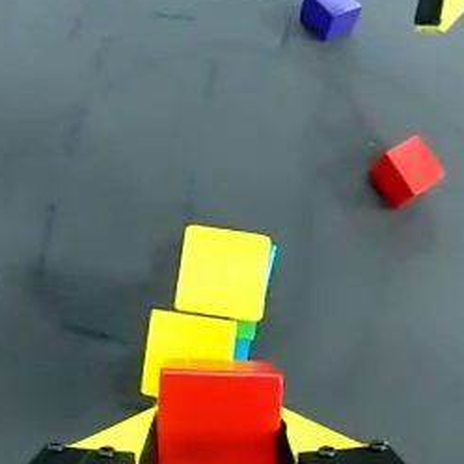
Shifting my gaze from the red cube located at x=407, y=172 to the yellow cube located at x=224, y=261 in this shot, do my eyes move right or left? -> left
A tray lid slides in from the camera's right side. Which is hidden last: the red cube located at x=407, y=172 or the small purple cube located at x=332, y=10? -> the small purple cube
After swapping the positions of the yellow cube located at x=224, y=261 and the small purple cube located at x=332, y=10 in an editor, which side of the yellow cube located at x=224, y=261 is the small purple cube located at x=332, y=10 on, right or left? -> left
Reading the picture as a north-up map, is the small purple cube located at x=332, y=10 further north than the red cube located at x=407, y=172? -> yes
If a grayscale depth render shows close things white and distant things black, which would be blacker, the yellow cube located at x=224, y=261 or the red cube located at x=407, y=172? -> the red cube
